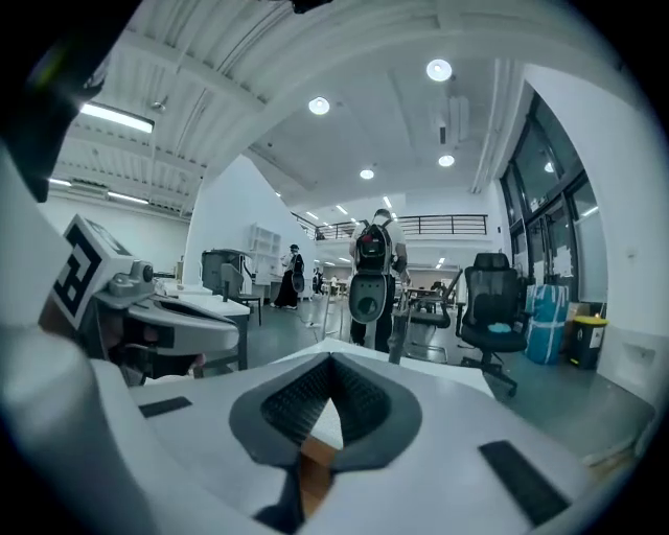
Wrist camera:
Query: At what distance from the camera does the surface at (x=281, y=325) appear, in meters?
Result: 2.24 m.
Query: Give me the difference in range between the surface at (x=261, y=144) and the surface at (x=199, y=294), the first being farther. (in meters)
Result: 3.36 m.
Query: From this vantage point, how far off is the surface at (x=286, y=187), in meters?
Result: 7.19 m.
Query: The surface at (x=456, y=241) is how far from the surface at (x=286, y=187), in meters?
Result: 7.77 m.
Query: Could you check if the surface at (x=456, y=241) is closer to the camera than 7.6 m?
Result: Yes.
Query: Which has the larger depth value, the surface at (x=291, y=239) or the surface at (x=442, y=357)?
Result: The surface at (x=291, y=239).
